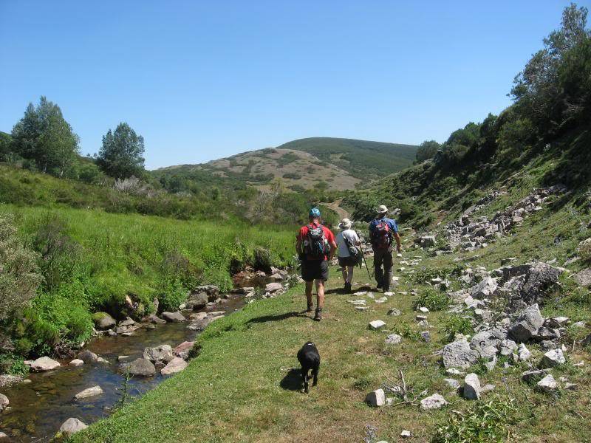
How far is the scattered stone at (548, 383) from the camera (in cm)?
481.6
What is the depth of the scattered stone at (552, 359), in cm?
528.1
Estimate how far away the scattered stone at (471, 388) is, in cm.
527.1
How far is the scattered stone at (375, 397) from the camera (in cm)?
578.5
